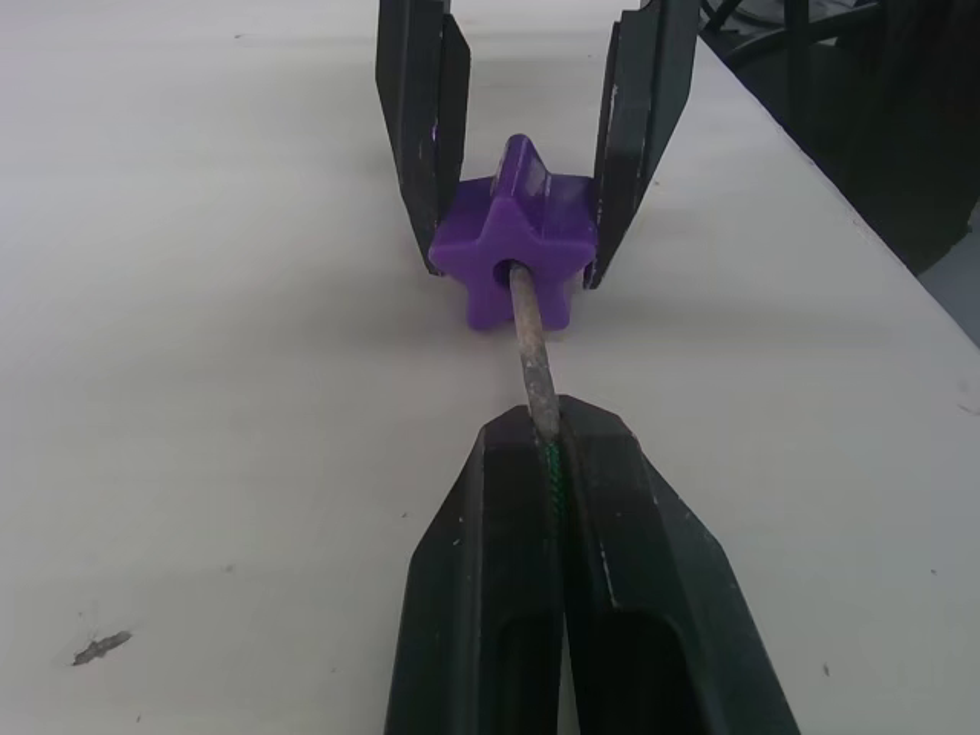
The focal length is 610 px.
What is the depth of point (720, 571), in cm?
6.4
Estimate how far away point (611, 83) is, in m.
0.11
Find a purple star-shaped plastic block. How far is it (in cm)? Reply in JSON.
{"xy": [529, 215], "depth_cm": 11.2}
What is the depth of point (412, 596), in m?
0.06
